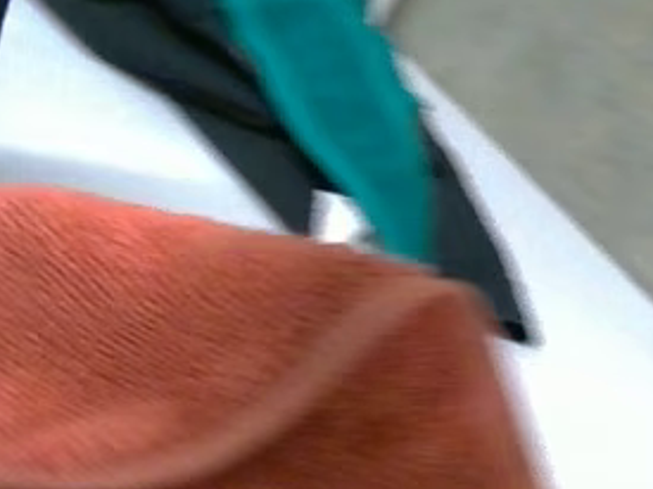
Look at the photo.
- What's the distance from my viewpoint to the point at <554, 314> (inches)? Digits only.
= 22.4
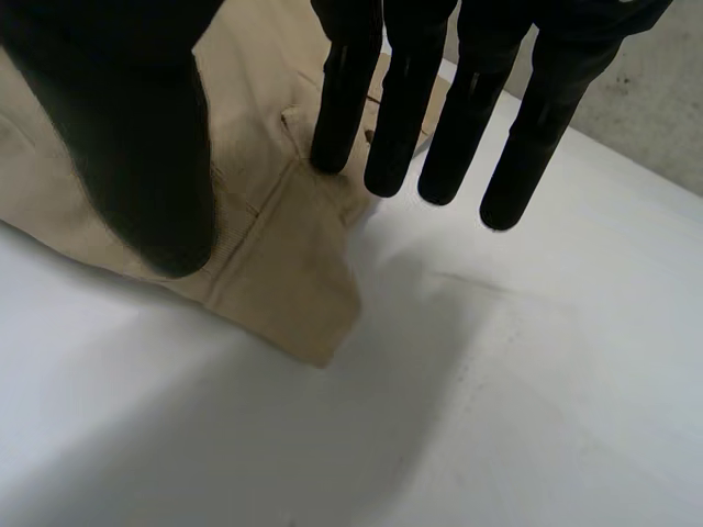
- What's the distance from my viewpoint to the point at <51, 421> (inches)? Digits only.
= 4.0
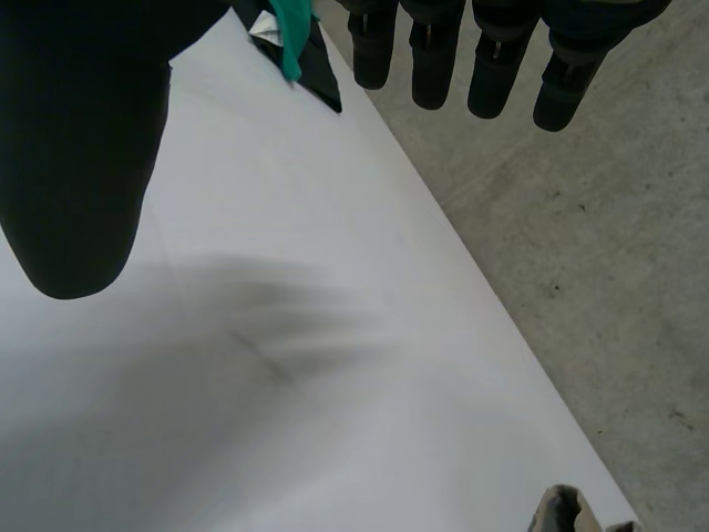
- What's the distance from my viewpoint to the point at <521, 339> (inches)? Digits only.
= 24.1
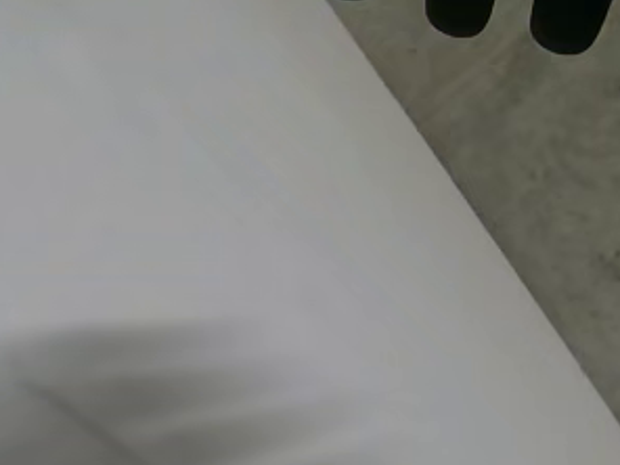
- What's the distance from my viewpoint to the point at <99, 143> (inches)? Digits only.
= 13.2
